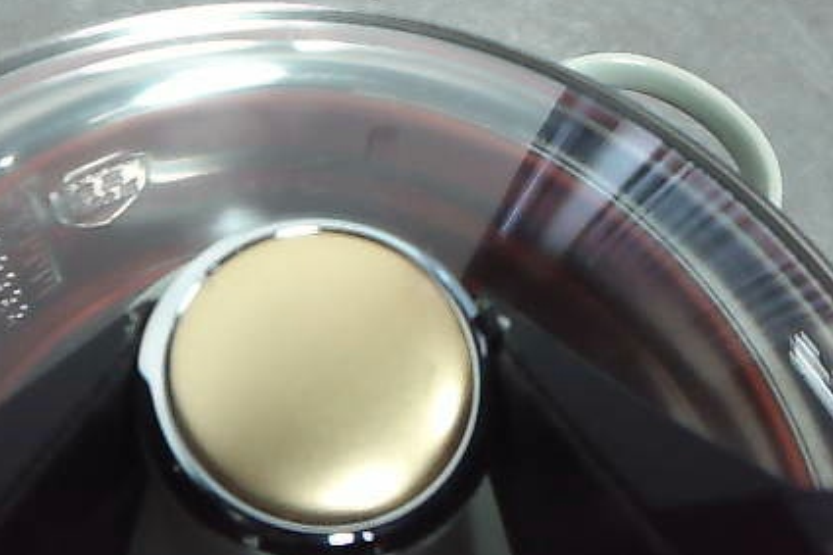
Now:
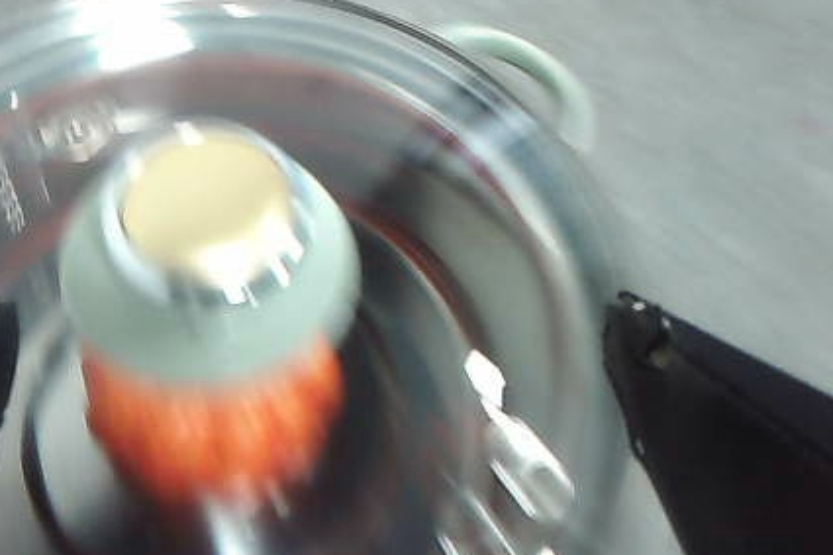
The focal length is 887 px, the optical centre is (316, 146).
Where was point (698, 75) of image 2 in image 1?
[827, 108]
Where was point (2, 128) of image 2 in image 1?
out of view
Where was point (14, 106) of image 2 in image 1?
[16, 162]
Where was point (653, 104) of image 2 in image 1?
[778, 143]
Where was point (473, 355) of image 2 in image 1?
hidden
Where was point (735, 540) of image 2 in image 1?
on the gripper
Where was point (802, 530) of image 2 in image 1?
on the gripper
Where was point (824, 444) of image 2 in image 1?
on the gripper
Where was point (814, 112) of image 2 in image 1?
out of view
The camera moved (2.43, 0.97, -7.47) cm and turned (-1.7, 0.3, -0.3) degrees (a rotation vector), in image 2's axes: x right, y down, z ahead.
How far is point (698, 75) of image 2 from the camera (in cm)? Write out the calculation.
Same point in image 1: (827, 108)
Lens distortion: small
Corrected for the turn = (827, 108) rotated by (1.7, -0.3, 0.3) degrees = (822, 84)
Parallax in x = 822 − 698 = 124 px
Pixels from centre = 822 − 316 = 506 px
Depth = (focal length × move right − pixels from centre × move ahead) / parallax = (887 × 2.43 − 506 × (-7.47)) / 124 = (2155.41 − (-3779.82)) / 124 = 5935.23 / 124 = 47.9 cm
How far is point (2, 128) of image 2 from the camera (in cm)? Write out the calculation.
Same point in image 1: out of view, so can't triangulate
Depth by eye ≈ 28.3 cm
